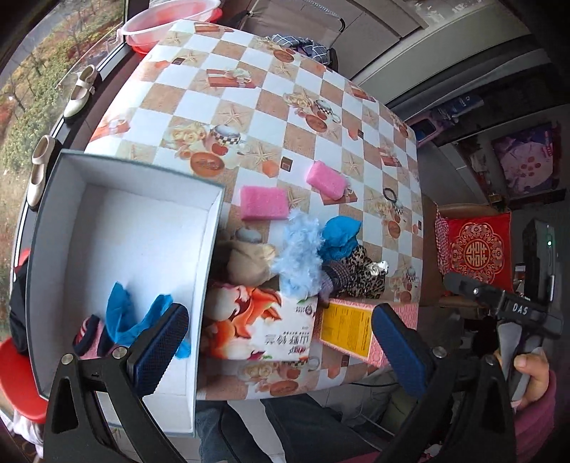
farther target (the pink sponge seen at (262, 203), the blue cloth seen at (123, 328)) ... the pink sponge
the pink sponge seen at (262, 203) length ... 0.071 m
